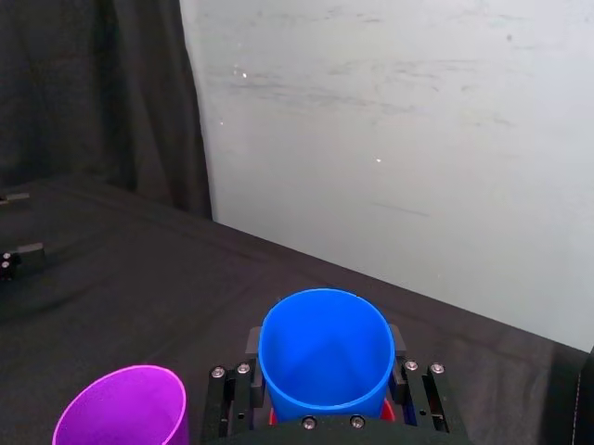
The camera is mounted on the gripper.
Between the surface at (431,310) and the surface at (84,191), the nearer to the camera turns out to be the surface at (431,310).
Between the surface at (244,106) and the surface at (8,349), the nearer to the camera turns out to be the surface at (8,349).
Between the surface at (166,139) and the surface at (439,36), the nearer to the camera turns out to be the surface at (439,36).
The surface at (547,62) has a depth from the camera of 489 mm.
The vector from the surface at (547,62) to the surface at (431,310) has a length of 383 mm.
